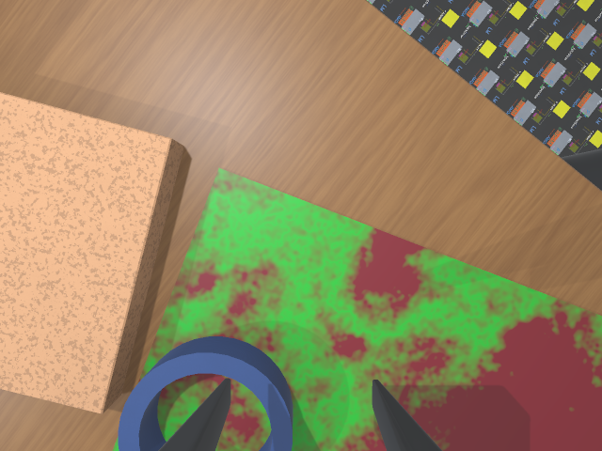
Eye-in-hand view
How far from the camera would you say the point at 87,273 is, in millimeters?
180 millimetres
Camera-to-point at 34,285 range, in millimeters?
179 millimetres
80 millimetres — is the point at 185,17 closer than that to the camera? (Y/N)
N
In the actual world, the point at 186,60 is how far from the point at 87,273, in millimeters?
142 millimetres
Of the point at 2,387 and the point at 558,121, which sits deeper in the scene?
the point at 558,121
Is the point at 567,275 less than 100 millimetres from the camera? (Y/N)
N
Give an estimate of the distance between the point at 2,387 and the point at 34,285. In millimeters, please.
63 millimetres
From this vantage point, how far off is the point at 186,60, in millimeters?
197 millimetres
